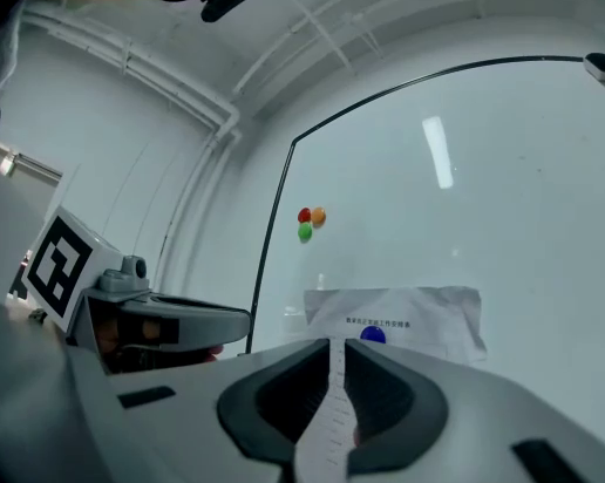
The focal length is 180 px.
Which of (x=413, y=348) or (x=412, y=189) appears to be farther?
(x=412, y=189)

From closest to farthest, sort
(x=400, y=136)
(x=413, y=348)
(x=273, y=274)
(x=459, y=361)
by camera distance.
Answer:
1. (x=459, y=361)
2. (x=413, y=348)
3. (x=400, y=136)
4. (x=273, y=274)

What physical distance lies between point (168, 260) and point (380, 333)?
1.677m

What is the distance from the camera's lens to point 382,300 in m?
0.174

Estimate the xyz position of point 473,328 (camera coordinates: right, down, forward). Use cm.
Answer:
(14.8, 7.6, 10.0)

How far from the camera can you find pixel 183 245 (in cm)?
142.1

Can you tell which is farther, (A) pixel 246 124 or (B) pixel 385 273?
(A) pixel 246 124

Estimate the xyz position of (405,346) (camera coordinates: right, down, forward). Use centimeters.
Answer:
(10.0, 10.5, 13.9)

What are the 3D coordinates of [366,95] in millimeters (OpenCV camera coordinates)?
(341, -874, 845)

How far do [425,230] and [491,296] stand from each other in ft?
0.315

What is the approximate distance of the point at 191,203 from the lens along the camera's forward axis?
59.29 inches

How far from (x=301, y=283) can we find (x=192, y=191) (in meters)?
1.690

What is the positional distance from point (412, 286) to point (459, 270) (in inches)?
1.99

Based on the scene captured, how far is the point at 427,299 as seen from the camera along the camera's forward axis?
0.462ft

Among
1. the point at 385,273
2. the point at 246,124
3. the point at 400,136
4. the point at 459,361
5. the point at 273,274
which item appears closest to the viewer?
the point at 459,361

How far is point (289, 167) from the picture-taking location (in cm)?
44.4

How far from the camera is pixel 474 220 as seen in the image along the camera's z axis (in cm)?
12.9

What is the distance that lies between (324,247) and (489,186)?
0.228 meters

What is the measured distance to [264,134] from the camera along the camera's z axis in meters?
1.900

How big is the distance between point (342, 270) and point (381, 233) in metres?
0.070

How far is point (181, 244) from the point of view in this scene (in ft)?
4.649

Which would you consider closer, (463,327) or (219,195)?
(463,327)

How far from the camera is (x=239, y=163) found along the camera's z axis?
1861 millimetres
